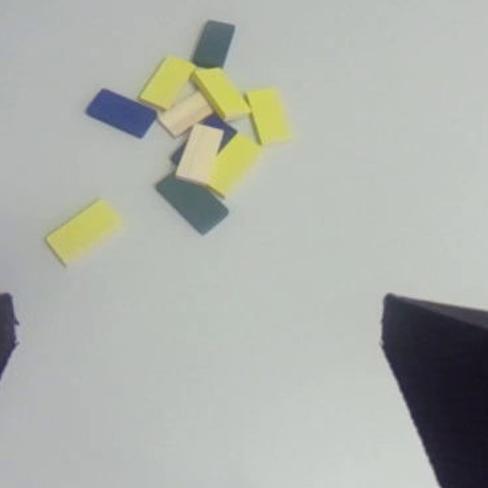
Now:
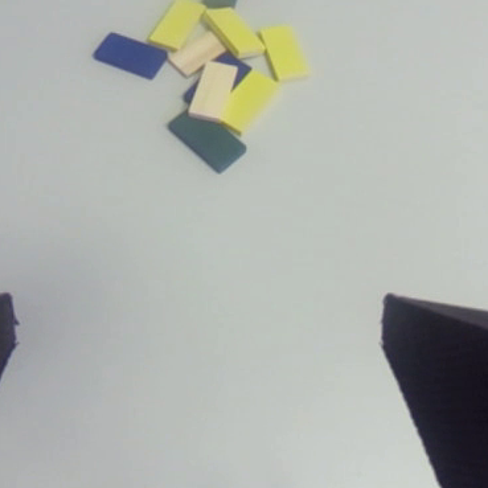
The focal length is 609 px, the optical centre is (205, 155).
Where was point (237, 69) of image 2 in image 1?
[223, 132]
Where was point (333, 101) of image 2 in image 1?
[313, 166]
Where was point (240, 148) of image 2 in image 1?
[222, 212]
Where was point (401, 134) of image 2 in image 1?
[376, 200]
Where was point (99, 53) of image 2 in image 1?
[91, 109]
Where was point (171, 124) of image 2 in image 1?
[158, 185]
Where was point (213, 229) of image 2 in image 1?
[195, 289]
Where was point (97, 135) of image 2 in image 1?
[87, 192]
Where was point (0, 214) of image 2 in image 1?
out of view
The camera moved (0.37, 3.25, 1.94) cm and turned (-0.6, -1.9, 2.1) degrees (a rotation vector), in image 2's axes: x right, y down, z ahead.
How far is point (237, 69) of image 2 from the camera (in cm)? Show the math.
In image 1: (223, 132)
Lens distortion: small
With the camera's turn undone = (223, 132) rotated by (0.6, 1.9, -2.1) degrees = (242, 125)
Shift in y = 125 - 69 = 56 px
Pixels from centre = 125 - 155 = -30 px
Depth = (focal length * move down - pixels from centre * move ahead) / shift = (609 * 3.25 - (-30) * 1.94) / 56 = (1979.25 - (-58.2)) / 56 = 2037.45 / 56 = 36.4 cm
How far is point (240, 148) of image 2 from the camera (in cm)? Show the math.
In image 1: (222, 212)
Lens distortion: small
With the camera's turn undone = (222, 212) rotated by (0.6, 1.9, -2.1) degrees = (244, 205)
Shift in y = 205 - 148 = 57 px
Pixels from centre = 205 - 155 = 50 px
Depth = (focal length * move down - pixels from centre * move ahead) / shift = (609 * 3.25 - 50 * 1.94) / 57 = (1979.25 - 97) / 57 = 1882.25 / 57 = 33.0 cm
